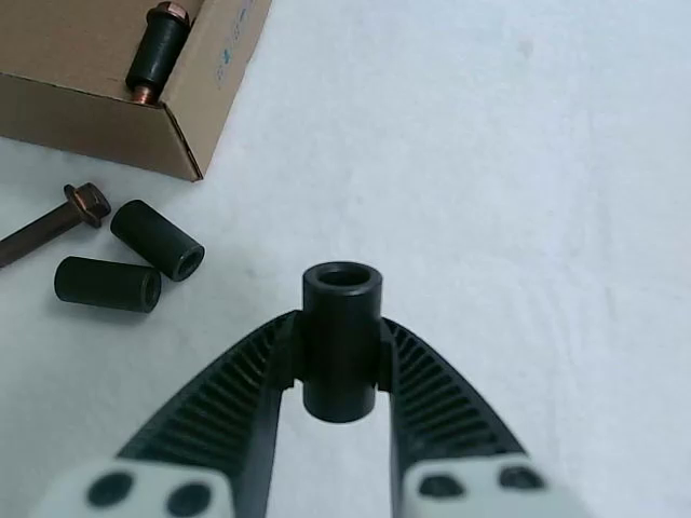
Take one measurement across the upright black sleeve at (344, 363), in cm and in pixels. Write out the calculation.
Real size ≈ 4.3 cm
Edges: (344, 261), (344, 422)
Size in the image = 422 − 261 = 161 px
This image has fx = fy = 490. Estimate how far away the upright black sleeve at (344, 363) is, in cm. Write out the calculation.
Distance = focal length × real size / size in the image = 490 × 4.3 / 161 = 13.1 cm
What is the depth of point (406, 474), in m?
0.077
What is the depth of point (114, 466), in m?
0.076
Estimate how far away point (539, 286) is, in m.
0.209
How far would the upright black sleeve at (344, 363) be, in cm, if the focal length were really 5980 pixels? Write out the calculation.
Distance = focal length × real size / size in the image = 5980 × 4.3 / 161 = 159.7 cm
